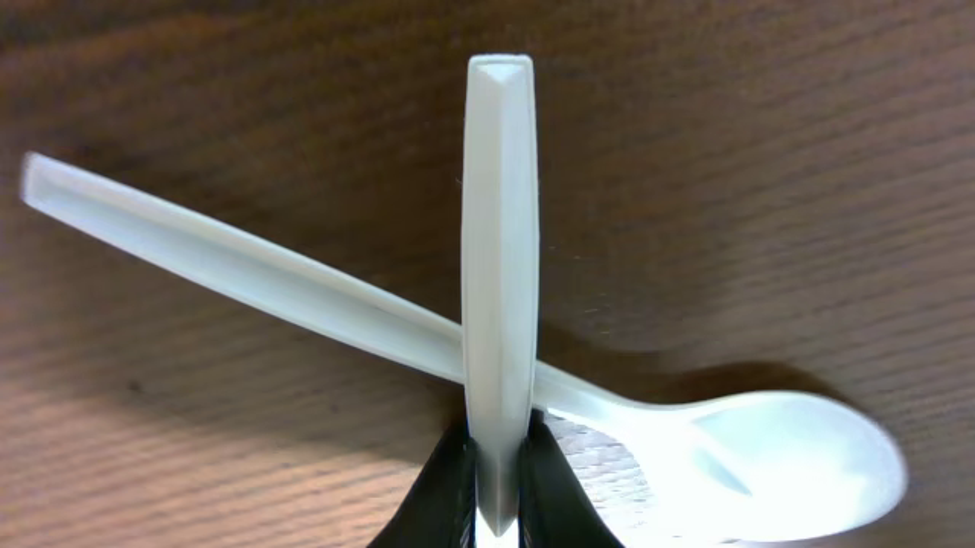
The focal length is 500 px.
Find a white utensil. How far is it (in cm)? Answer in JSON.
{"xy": [498, 230], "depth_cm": 7.6}
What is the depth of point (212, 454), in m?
0.095
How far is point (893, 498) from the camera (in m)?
0.103
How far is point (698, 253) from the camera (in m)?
0.082
